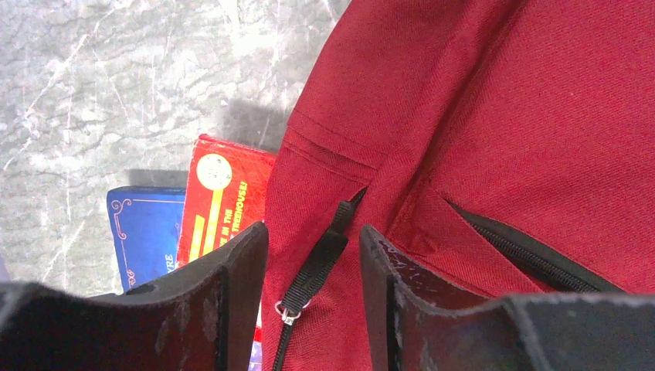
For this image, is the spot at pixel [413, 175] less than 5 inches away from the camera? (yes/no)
no
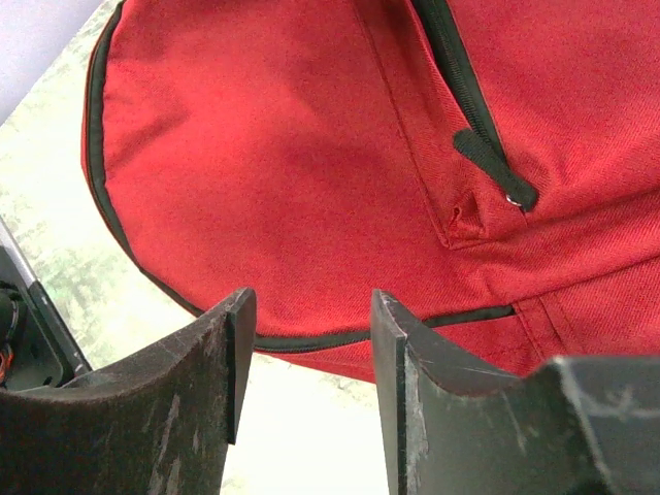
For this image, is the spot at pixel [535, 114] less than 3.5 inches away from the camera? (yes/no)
no
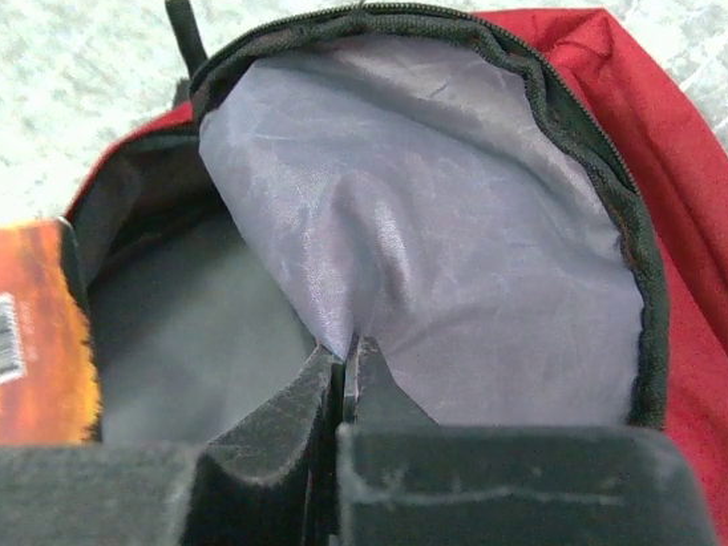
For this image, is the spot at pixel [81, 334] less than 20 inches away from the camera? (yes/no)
yes
